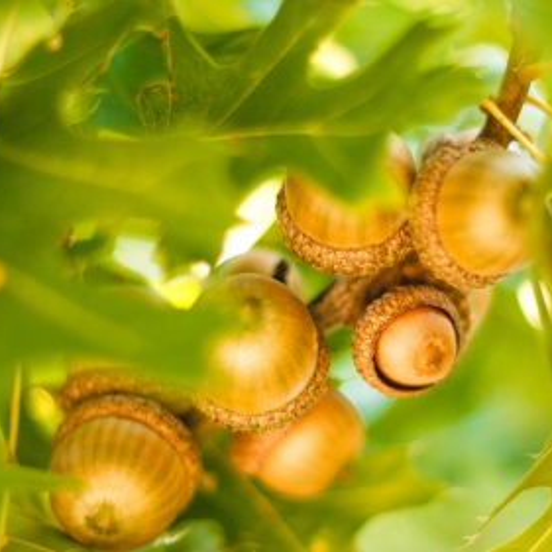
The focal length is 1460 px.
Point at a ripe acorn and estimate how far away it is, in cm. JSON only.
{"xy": [260, 356], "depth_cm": 17.7}
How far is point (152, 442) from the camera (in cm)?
18.3
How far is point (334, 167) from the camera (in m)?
0.17
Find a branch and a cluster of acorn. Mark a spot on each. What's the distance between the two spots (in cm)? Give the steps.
Branch: pixel (513, 87), depth: about 17.5 cm
Cluster of acorn: pixel (287, 342), depth: about 17.8 cm
Offset in the image plane: about 4.1 cm
Depth offset = 17.8 - 17.5 = 0.3 cm
Total distance = sqrt(offset in the image plane^2 + depth offset^2) = sqrt(4.1^2 + 0.3^2) = 4.1 cm
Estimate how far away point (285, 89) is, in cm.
16.9
